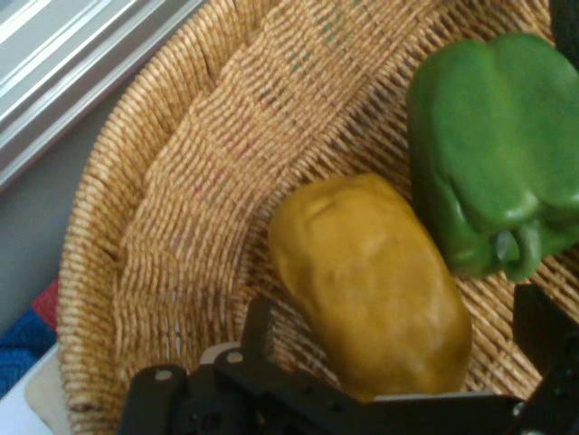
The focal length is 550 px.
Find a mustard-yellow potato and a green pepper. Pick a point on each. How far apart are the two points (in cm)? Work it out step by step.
Mustard-yellow potato: at (371, 282), depth ~ 18.2 cm
Green pepper: at (493, 145), depth ~ 18.4 cm
Difference in the image plane ~ 6.1 cm
Depth difference = 18.4 - 18.2 = 0.2 cm
Straight-line distance = sqrt(difference in the image plane**2 + depth difference**2) = sqrt(6.1**2 + 0.2**2) = 6.1 cm
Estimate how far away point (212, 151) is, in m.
0.224
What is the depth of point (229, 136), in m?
0.228
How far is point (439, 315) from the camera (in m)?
0.179
